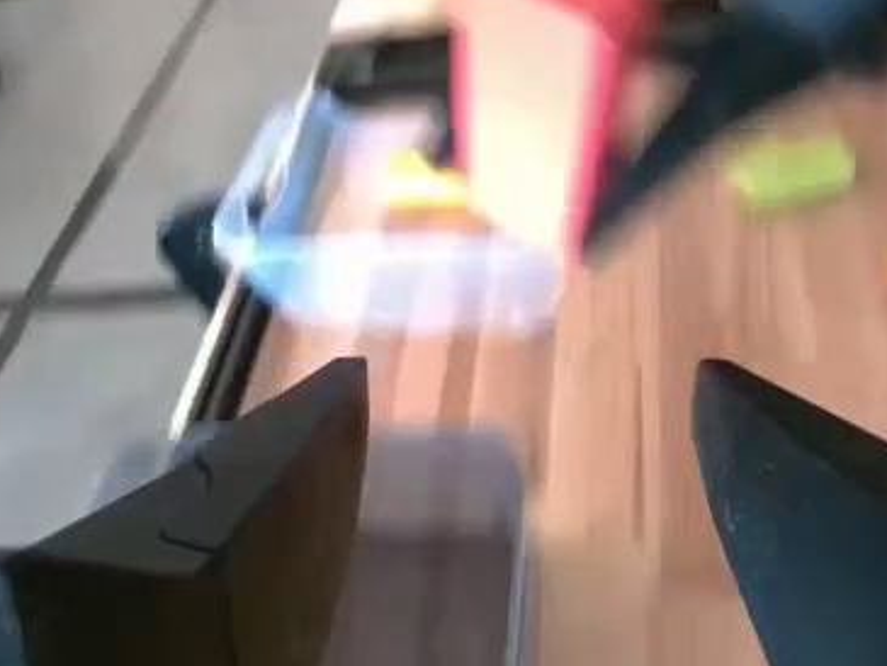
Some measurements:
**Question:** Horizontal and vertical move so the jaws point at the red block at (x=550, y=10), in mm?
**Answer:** right by 2 and up by 50

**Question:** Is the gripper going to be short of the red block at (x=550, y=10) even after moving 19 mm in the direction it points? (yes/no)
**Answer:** Yes.

